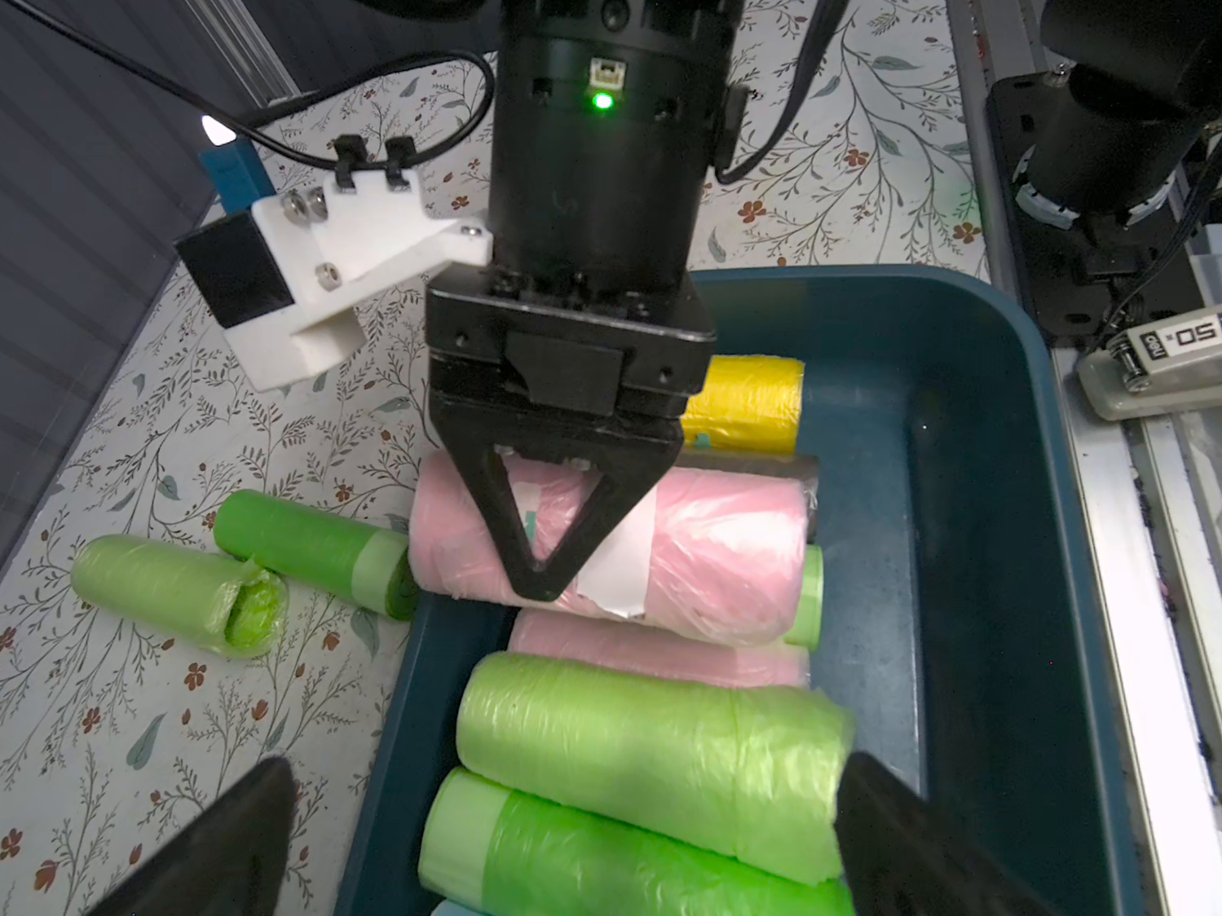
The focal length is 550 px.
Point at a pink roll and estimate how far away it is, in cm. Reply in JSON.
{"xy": [612, 645], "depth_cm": 24.0}
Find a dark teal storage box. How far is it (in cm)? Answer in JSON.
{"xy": [960, 654], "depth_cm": 23.6}
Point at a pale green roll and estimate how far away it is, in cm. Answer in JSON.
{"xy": [590, 882], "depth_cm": 18.2}
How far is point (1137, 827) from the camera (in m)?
0.21
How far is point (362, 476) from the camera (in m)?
0.39
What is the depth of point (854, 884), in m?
0.09
